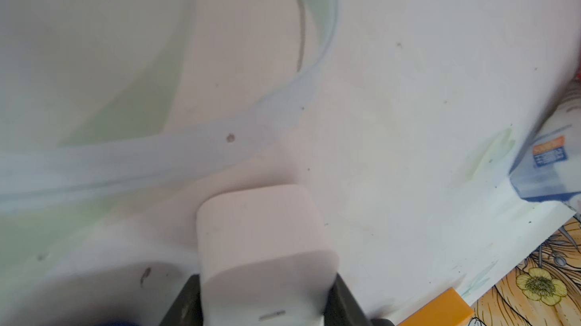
The pale slotted block @ [260, 234] — depth, in cm? No need to be exact.

7

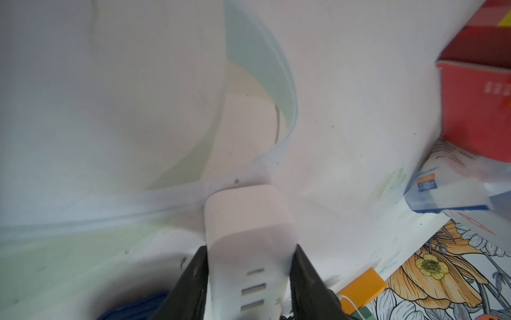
The white power strip @ [249, 216] — depth, in cm? No need to be exact.

8

